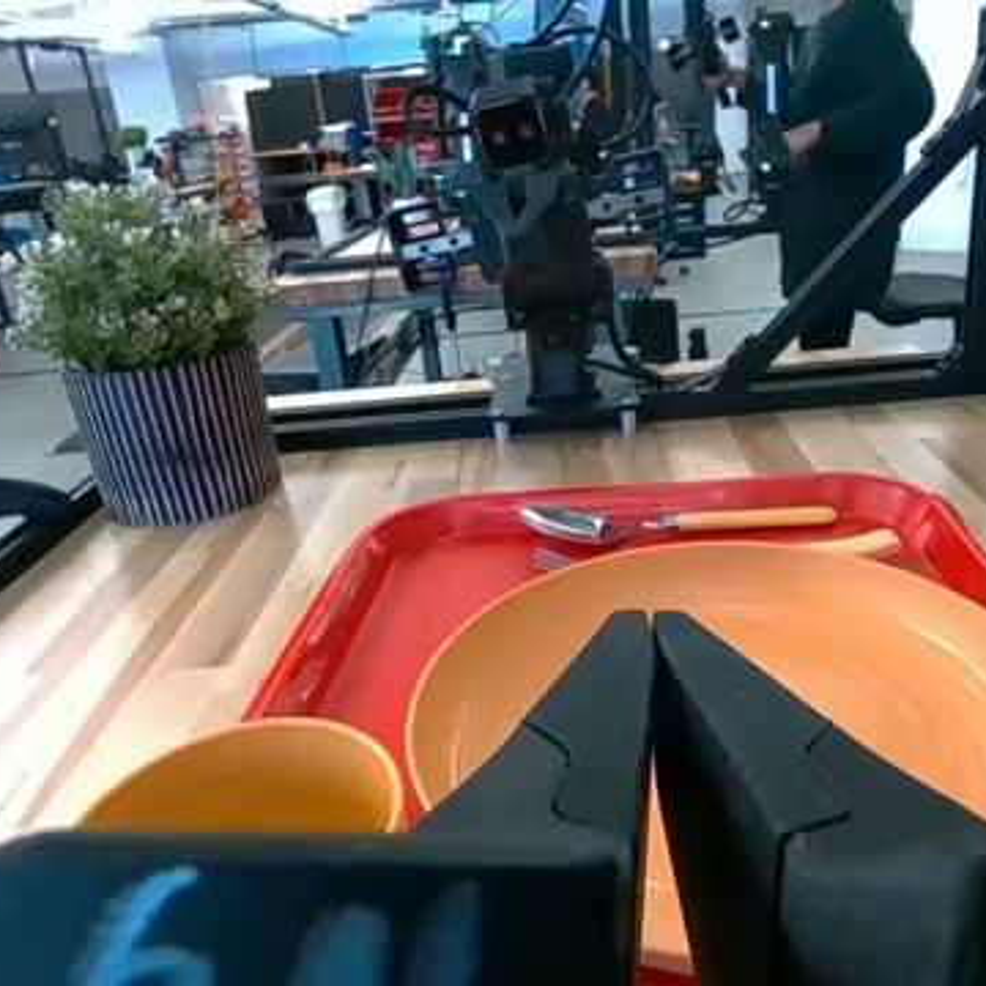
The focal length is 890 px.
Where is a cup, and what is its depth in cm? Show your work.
Location: (280, 776)
Edges: (132, 775), (398, 775)
Size in the image = 398 - 132 = 266 px
Physical size: about 6.3 cm
Distance = focal length * physical size / size in the image = 890 * 6.3 / 266 = 21.1 cm
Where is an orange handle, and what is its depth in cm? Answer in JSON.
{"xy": [784, 516], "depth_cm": 54.6}
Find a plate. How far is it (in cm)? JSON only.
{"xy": [913, 669], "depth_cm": 38.9}
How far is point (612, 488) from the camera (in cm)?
57.9
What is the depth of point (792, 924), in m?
0.059
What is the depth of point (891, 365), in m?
0.797
